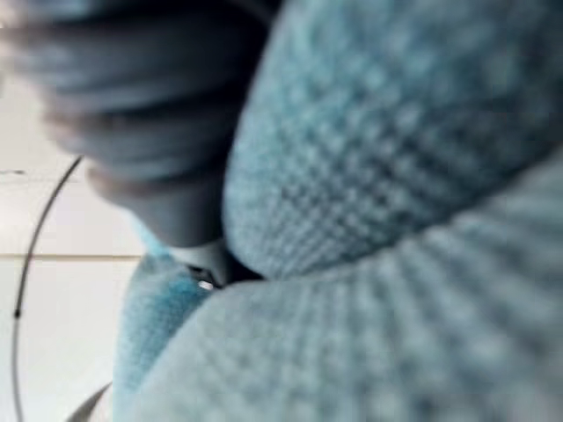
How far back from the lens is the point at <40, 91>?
6.2 centimetres.
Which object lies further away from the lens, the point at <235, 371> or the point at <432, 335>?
The point at <235, 371>.
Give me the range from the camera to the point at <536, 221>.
4.5 centimetres.
